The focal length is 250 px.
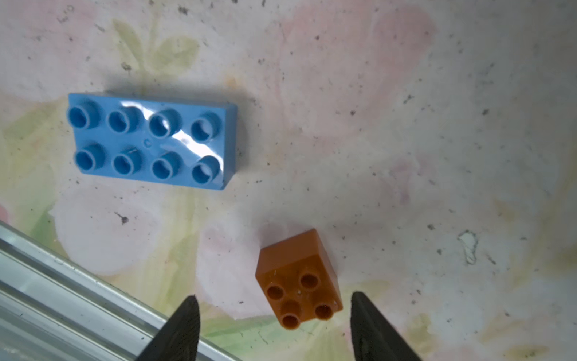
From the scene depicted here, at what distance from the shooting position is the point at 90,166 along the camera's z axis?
0.095 metres

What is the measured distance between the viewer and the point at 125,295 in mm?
146

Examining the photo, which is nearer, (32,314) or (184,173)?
(184,173)

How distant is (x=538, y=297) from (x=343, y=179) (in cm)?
11.6

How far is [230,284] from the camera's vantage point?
5.51 inches

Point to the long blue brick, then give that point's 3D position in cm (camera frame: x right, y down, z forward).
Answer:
(153, 139), at (-5.4, -1.5, 9.4)

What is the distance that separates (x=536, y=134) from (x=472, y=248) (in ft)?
0.179

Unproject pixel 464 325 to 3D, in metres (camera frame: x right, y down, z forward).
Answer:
(0.095, 0.073, 0.144)

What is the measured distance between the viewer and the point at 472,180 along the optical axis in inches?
4.59

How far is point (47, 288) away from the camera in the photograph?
0.476ft

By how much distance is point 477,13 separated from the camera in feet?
0.312

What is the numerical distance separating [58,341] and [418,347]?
22.7 centimetres

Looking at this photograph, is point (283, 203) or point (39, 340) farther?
point (39, 340)

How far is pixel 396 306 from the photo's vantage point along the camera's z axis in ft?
0.463

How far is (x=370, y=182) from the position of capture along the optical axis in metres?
0.118

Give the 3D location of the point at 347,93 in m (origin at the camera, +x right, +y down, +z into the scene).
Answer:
(0.025, -0.035, 0.105)

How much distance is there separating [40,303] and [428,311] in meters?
0.234

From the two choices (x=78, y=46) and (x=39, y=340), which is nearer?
(x=78, y=46)

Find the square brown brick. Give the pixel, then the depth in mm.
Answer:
(299,281), 109 mm
